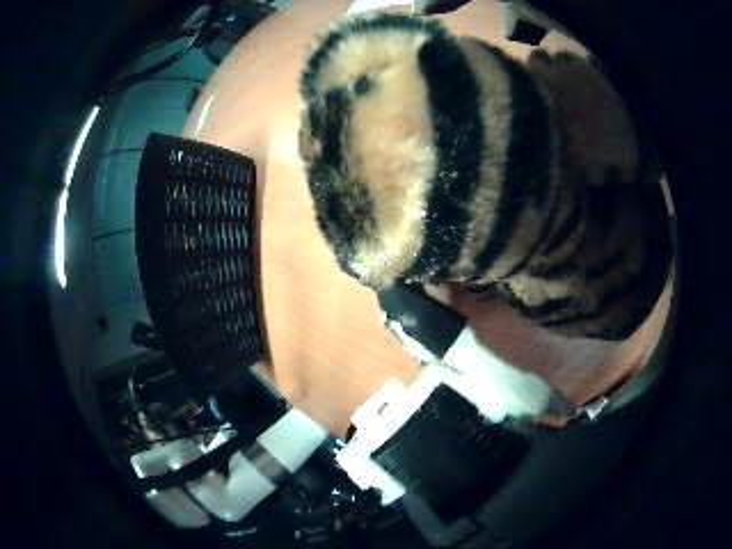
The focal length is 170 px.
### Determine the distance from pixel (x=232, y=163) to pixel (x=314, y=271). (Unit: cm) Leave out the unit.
16

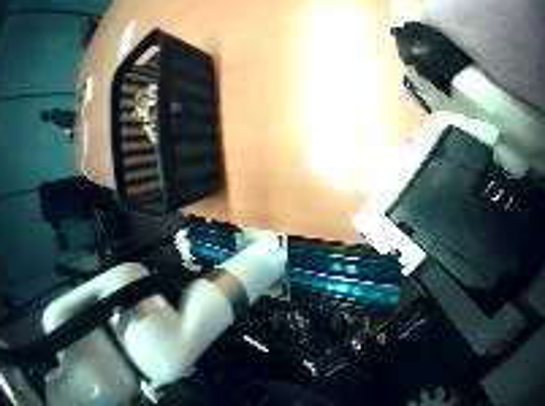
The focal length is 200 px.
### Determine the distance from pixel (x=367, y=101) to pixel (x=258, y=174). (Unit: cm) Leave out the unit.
23

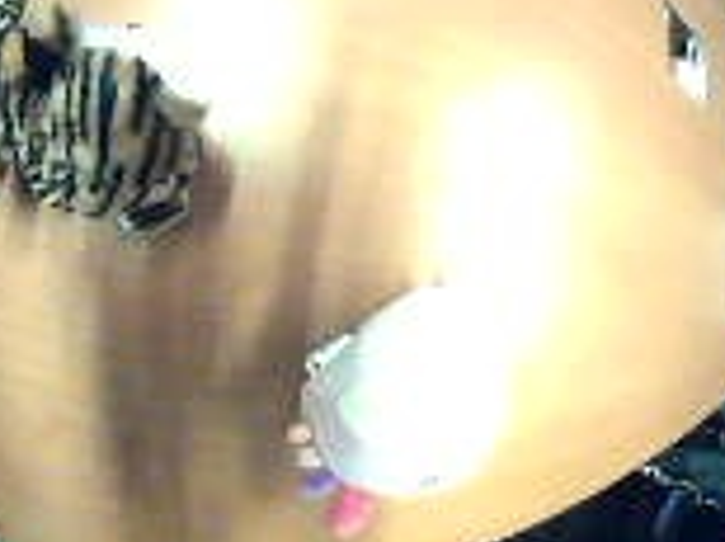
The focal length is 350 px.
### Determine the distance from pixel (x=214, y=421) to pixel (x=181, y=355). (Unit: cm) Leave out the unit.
5

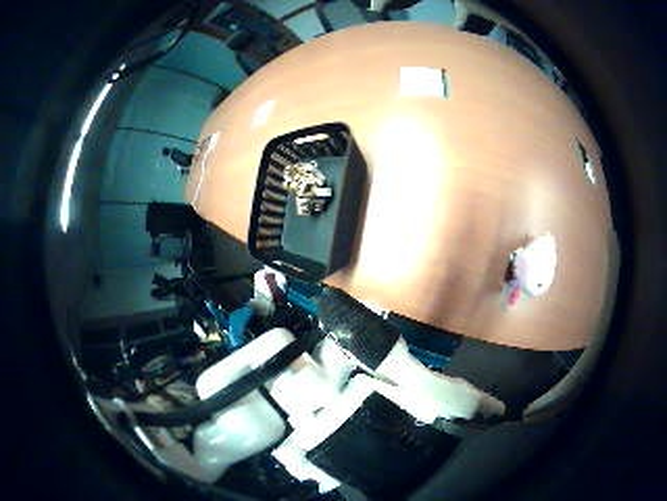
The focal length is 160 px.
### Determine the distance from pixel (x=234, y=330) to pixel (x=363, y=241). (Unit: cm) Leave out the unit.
66

